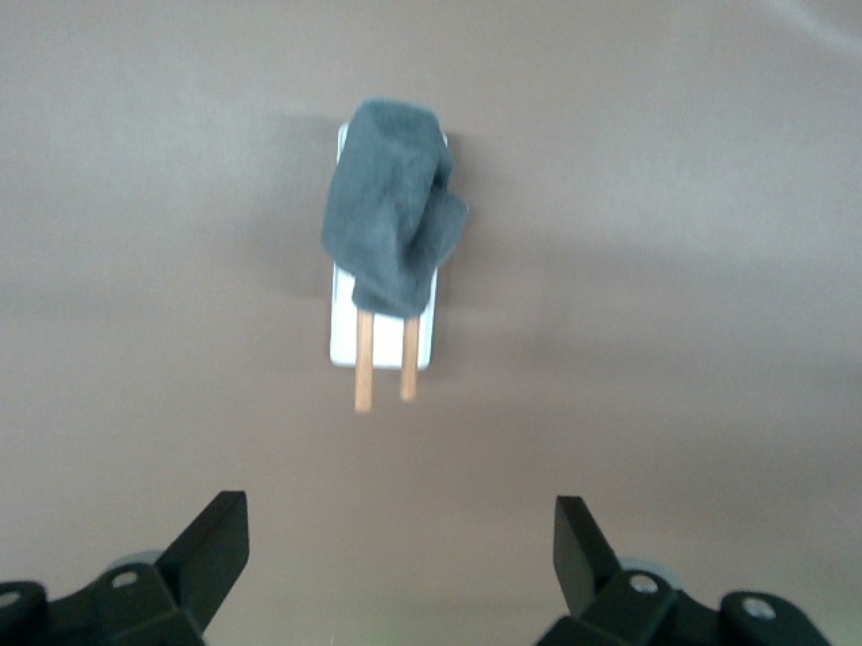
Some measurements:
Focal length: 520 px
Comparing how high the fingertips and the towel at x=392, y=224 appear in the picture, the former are lower.
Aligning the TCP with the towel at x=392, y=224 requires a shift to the left.
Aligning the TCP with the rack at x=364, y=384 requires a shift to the left.
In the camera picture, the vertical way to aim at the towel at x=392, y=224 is up.
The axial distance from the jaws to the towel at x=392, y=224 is 20.3 centimeters.
